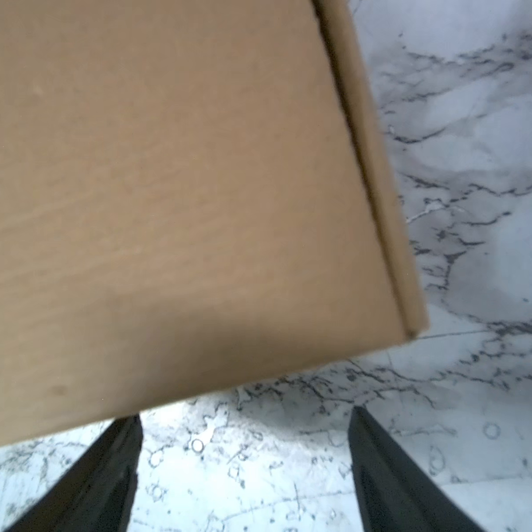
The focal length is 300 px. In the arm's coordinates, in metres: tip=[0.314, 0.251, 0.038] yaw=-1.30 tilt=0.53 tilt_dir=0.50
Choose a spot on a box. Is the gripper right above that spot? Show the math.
Box: pixel (110, 207)
Going straight down, the gripper lands at: (259, 395)
Offset right in the image ≈ -0.030 m
Offset up in the image ≈ 0.060 m
Image right, in the arm's axes = (cos(yaw), sin(yaw)) = (cos(-1.30), sin(-1.30)) = (0.267, -0.964)
Image up, in the arm's axes = (-sin(yaw), cos(yaw)) = (0.964, 0.267)
Move = offset right × image right + offset up × image up = -0.030 × (0.267, -0.964) + 0.060 × (0.964, 0.267) = (0.050, 0.045) m
Goal = tip + move = (0.314, 0.251) + (0.050, 0.045) = (0.364, 0.296) m
Distance to move = √(0.050² + 0.045²) = 0.067 m
Lined up (within 0.02 m)? 0.067 ≥ 0.02, so no
